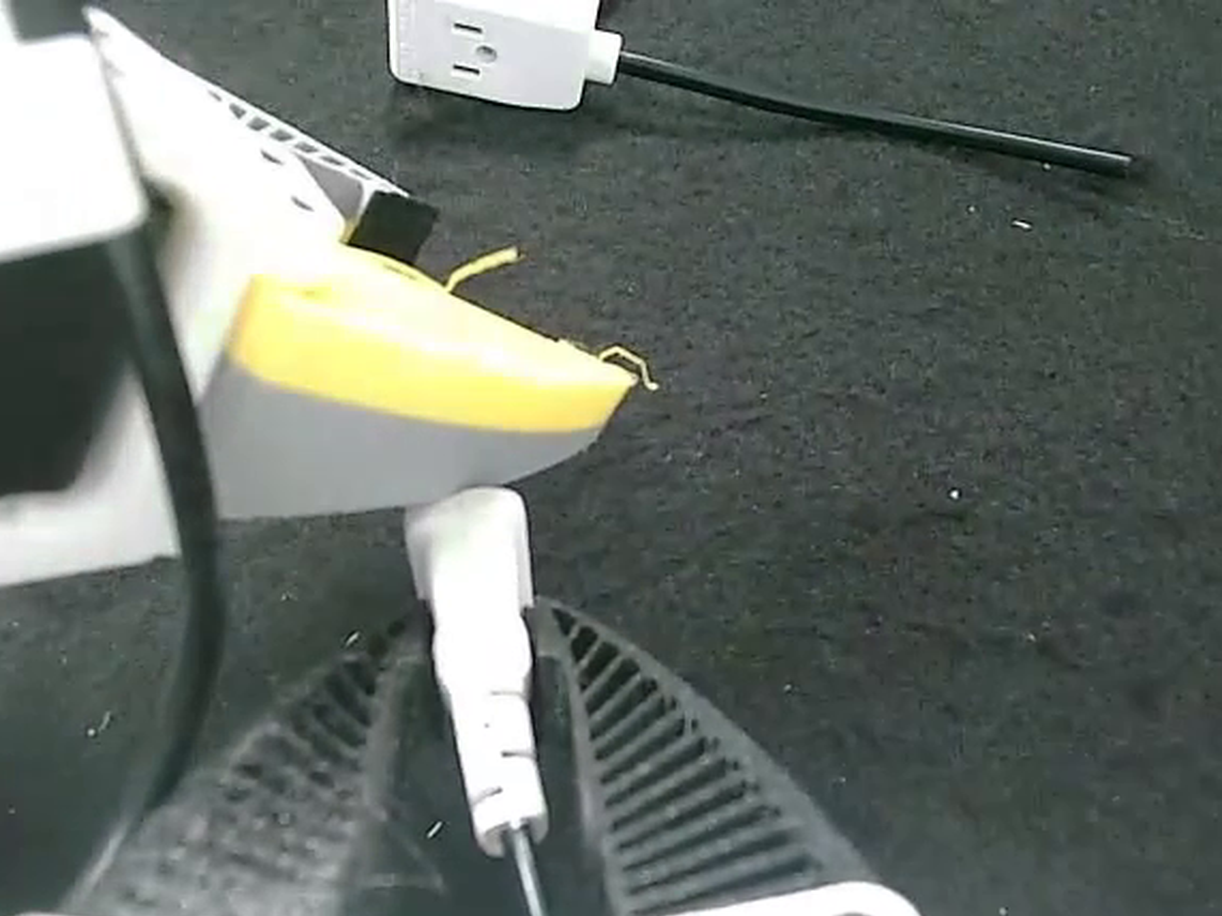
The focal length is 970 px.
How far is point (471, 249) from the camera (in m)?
0.236
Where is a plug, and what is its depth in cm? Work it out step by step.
Position in the image: (469, 561)
Endpoints: (460, 493), (516, 826)
Span in pixels = sqrt((516 - 460)^2 + (826 - 493)^2) = 338 px
Physical span: about 4.0 cm
Depth = focal length * physical span / span in pixels = 970 * 4.0 / 338 = 11.5 cm
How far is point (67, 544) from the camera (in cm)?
9.5
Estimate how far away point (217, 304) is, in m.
0.087
